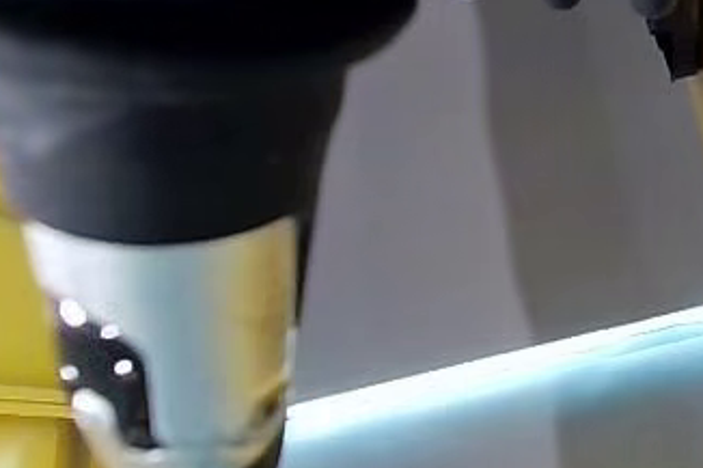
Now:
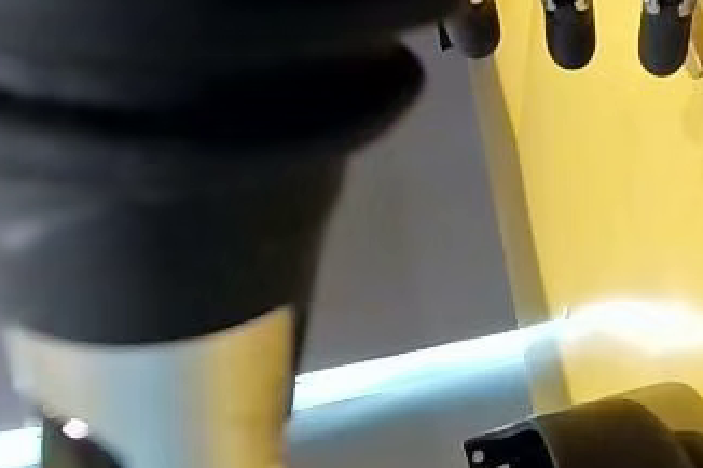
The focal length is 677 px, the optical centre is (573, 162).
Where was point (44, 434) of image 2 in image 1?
on the gripper
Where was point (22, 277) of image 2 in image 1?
on the gripper
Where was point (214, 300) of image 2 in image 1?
on the gripper
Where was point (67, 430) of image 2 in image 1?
on the gripper
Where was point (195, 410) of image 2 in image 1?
on the gripper
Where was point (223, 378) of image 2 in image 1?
on the gripper
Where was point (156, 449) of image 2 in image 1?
on the gripper
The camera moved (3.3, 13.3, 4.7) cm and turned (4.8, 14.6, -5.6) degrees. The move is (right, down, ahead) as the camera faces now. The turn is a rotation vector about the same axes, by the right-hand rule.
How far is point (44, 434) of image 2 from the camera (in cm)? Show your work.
Match in image 1: it moves with the camera, so can't triangulate
Depth by eye ≈ 7.8 cm
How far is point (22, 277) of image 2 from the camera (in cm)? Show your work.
Match in image 1: it moves with the camera, so can't triangulate
Depth by eye ≈ 6.3 cm
